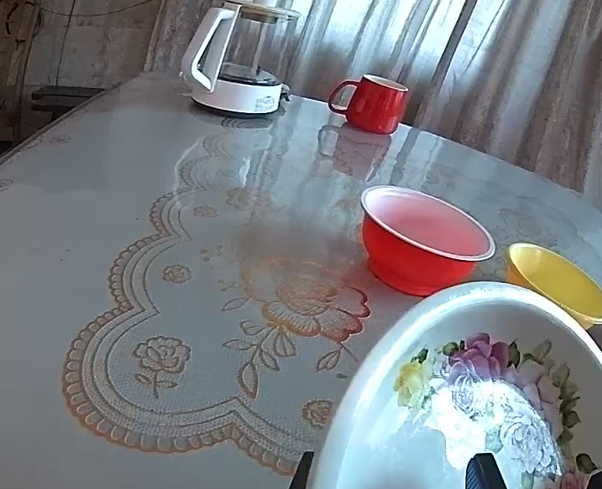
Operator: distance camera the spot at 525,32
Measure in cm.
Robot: The depth is 155.5 centimeters.
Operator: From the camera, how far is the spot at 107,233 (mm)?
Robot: About 333 millimeters from the camera.
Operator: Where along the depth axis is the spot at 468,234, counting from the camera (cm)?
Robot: The camera is 37.5 centimeters from the spot at 468,234.
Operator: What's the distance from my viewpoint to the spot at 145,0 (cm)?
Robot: Roughly 168.4 centimeters.
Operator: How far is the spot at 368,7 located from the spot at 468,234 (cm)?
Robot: It's about 157.3 centimeters.
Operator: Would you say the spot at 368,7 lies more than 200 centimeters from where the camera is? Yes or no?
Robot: No.
